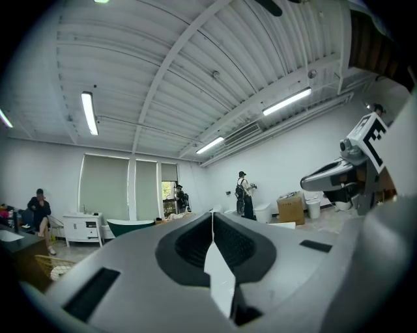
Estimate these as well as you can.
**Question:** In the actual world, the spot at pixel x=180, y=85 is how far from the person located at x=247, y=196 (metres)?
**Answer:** 2.864 m or so.

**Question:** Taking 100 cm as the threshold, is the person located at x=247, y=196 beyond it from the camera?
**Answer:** yep

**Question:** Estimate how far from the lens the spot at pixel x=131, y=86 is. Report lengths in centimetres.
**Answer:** The depth is 106.3 cm.

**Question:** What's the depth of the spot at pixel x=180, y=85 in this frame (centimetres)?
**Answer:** Looks like 131.0 cm.

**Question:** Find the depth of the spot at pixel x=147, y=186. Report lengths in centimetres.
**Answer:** Depth: 282.1 cm.

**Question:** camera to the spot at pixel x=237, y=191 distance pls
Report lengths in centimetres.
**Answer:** 267.5 cm, roughly.

